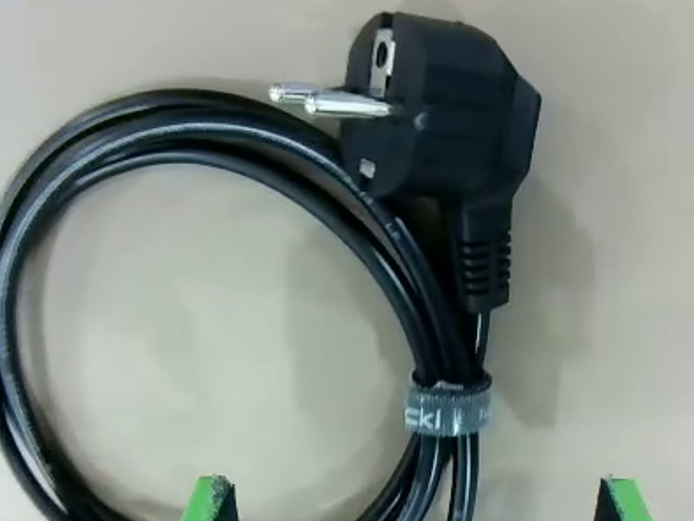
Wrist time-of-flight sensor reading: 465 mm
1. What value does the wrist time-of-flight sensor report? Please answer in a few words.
465 mm
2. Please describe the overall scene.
A black power cord lies neatly coiled on a plain, pale surface, with its moulded plug resting beside the loop. A grey strap with light lettering holds the coil together. Two green-and-black tips, apparently those of the gripper, are visible at the bottom edge.
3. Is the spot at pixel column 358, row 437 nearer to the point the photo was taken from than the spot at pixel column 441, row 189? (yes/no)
no
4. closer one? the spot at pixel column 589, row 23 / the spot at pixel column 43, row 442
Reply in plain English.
The spot at pixel column 589, row 23 is nearer.
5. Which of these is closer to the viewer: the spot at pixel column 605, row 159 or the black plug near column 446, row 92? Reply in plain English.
the black plug near column 446, row 92
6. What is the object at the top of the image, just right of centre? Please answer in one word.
Plug
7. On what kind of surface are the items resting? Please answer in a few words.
A plain, pale beige surface
